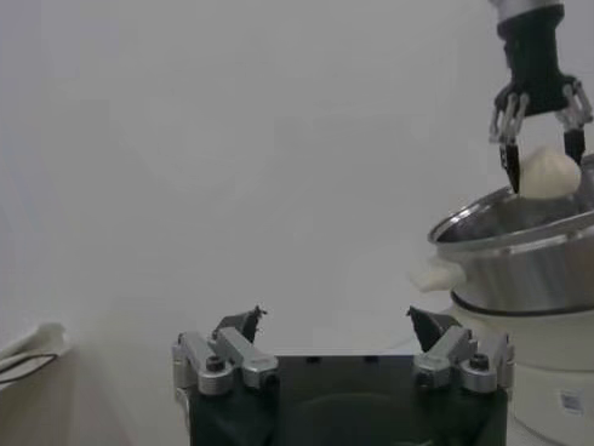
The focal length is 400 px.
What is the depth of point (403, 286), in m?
0.725
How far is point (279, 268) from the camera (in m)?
0.675
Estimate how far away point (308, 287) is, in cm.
68.8
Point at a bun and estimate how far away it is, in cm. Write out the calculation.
Pixel: (546, 176)
Opposite edges: (549, 147), (549, 199)
Apparent size = 199 - 147 = 52 px
Actual size ≈ 6.1 cm
Distance = focal length × actual size / apparent size = 400 × 6.1 / 52 = 46.9 cm
